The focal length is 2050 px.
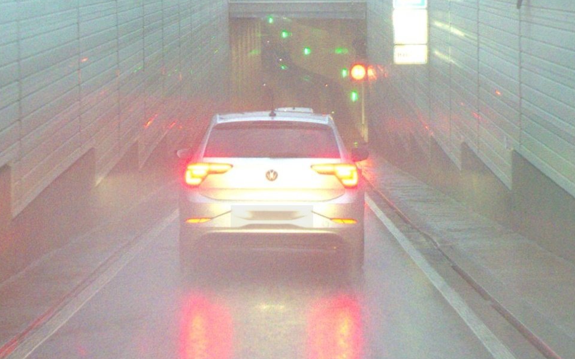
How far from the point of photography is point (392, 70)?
37249 mm

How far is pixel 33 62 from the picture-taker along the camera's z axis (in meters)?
17.3

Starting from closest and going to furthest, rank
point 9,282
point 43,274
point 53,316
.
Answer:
point 53,316 → point 9,282 → point 43,274

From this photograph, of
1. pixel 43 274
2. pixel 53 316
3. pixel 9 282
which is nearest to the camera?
pixel 53 316

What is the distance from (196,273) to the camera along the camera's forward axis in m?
17.5

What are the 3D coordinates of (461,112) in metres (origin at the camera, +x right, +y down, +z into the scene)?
(3.16, -1.20, 37.19)

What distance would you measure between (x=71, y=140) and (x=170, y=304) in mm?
3111

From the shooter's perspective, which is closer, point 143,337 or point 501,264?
point 143,337

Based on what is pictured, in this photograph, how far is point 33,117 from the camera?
17.4 m

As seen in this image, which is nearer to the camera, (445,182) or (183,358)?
(183,358)

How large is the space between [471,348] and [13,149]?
861 inches

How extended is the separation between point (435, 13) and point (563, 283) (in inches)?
211

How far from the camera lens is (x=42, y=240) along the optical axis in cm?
1789

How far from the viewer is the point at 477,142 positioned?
30.3 m

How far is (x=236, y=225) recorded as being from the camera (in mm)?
17695

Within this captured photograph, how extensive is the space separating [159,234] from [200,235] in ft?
1.17

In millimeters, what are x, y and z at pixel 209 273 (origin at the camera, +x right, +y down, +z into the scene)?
(-666, 801, 17636)

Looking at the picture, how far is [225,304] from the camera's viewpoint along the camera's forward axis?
17.8m

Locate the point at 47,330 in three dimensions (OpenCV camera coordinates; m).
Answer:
(-1.53, 0.96, 13.12)

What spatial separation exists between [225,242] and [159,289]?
2.30 feet

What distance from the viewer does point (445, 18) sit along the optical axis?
37022 millimetres

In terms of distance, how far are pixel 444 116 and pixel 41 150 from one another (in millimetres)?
19977
